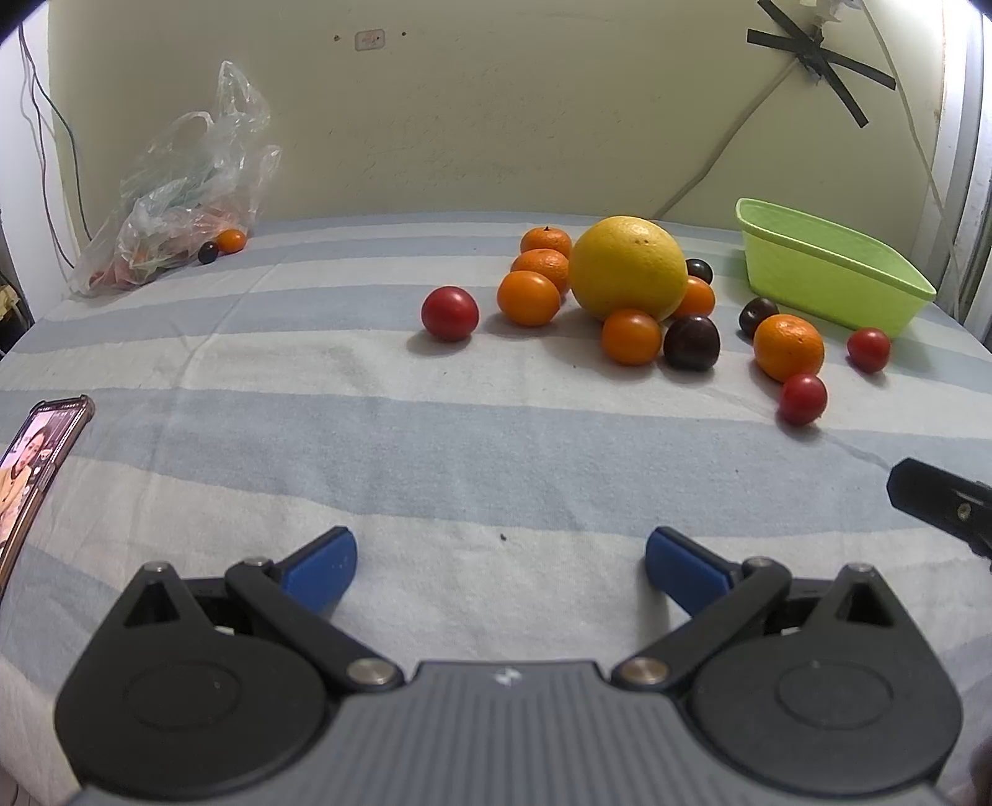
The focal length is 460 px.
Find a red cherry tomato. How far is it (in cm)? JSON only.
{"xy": [449, 314], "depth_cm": 22.9}
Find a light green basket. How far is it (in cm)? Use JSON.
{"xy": [811, 264], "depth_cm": 25.5}
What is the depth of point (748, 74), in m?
0.35
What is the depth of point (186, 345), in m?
0.25
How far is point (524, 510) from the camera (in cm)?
16.1
